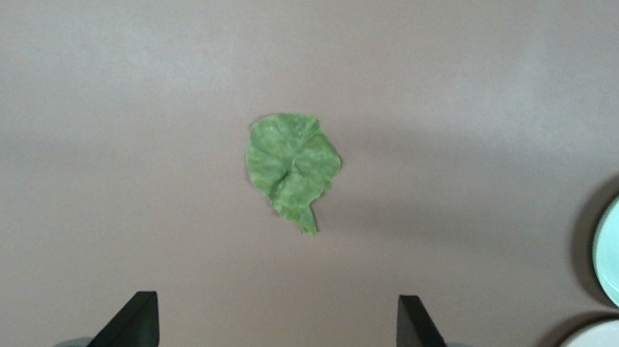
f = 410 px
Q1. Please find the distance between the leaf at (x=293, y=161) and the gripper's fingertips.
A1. 0.329 metres

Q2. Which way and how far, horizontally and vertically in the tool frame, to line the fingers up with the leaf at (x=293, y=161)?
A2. left 0.004 metres and up 0.033 metres

